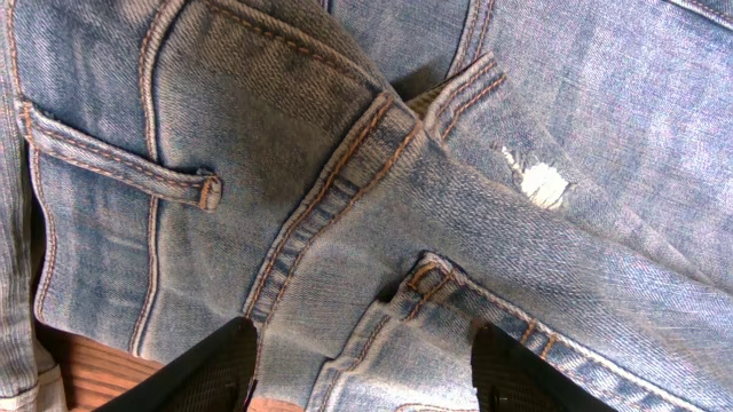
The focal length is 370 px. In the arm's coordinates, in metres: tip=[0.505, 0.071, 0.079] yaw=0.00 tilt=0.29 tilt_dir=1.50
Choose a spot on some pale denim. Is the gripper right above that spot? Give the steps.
Pale denim: at (581, 76)
Where the gripper would land: (363, 249)
Error right in the image ~ 0.095 m
Error up in the image ~ 0.079 m
Image right, in the arm's axes = (cos(yaw), sin(yaw)) = (cos(0.00), sin(0.00)) = (1.000, 0.000)
Image up, in the arm's axes = (-sin(yaw), cos(yaw)) = (0.000, 1.000)
Move = error right * image right + error up * image up = 0.095 * (1.000, 0.000) + 0.079 * (0.000, 1.000) = (0.095, 0.079) m
Goal = tip + move = (0.505, 0.071) + (0.095, 0.079) = (0.600, 0.150) m
Distance to move = sqrt(0.095**2 + 0.079**2) = 0.124 m
Lined up (within 0.02 m)? 0.124 >= 0.02, so no
